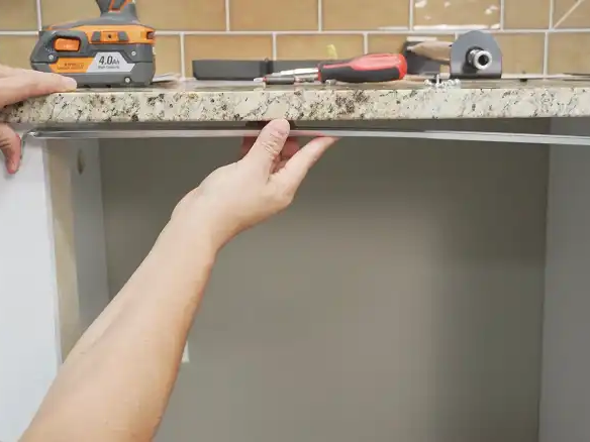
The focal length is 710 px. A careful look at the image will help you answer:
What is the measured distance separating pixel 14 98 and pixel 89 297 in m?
0.35

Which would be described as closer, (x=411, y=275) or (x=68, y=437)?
(x=68, y=437)

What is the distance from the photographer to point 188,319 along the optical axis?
0.51m

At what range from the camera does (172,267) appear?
523 mm

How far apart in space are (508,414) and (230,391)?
44cm

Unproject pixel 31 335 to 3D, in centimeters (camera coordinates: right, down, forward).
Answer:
(-23, 10, 63)

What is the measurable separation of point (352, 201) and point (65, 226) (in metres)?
0.48

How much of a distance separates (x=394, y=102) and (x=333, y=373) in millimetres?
638

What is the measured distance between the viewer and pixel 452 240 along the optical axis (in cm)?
106

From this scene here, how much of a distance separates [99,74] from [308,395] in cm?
65

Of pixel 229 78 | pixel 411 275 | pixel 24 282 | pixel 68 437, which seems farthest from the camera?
pixel 411 275

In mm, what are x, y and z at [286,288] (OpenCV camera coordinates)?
(-13, 102, 1079)

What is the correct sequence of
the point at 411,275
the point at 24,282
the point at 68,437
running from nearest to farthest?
the point at 68,437, the point at 24,282, the point at 411,275

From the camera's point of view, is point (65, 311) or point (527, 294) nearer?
point (65, 311)

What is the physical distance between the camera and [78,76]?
2.13 feet

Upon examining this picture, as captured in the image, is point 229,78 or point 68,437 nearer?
point 68,437

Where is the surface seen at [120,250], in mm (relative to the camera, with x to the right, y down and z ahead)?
(-259, 44, 1071)

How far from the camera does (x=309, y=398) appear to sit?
3.67 feet

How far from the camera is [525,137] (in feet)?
1.87

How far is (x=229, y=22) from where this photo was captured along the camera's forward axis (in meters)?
1.07

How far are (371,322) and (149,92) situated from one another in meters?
0.62

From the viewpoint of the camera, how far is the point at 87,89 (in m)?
0.63

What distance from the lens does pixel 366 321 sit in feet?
3.56
